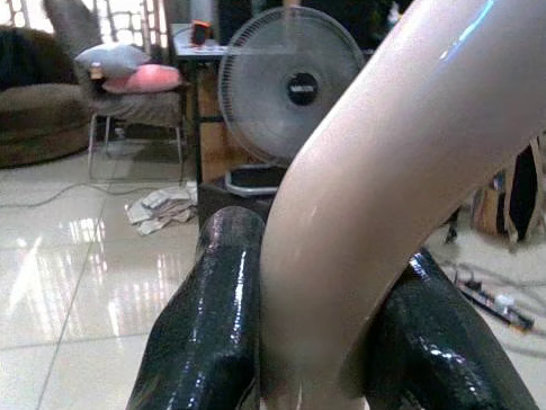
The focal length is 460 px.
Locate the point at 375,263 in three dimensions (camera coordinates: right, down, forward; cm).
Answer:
(1.4, 0.8, 6.2)

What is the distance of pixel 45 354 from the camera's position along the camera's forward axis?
42.70 inches

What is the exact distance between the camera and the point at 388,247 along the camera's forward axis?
0.202ft

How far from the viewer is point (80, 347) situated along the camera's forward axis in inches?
43.39

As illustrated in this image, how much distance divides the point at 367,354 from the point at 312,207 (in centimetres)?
2.6

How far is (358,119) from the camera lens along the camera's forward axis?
0.200 feet

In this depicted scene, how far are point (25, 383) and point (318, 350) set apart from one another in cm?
115.6

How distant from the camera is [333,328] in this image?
0.07 meters

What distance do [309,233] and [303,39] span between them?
45.23 inches

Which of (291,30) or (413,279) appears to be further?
(291,30)

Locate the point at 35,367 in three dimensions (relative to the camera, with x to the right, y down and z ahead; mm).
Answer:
(-544, 373, 1049)

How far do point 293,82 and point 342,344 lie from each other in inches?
44.28

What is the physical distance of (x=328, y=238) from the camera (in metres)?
0.06

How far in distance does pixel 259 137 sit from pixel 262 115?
59 millimetres

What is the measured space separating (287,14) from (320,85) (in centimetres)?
19.0

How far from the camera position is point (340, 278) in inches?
2.49

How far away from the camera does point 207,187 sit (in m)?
1.27

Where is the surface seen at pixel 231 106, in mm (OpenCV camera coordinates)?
(-103, -246, 1137)

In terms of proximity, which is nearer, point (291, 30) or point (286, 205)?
point (286, 205)

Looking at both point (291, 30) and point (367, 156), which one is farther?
point (291, 30)

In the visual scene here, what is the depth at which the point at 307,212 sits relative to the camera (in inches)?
2.50
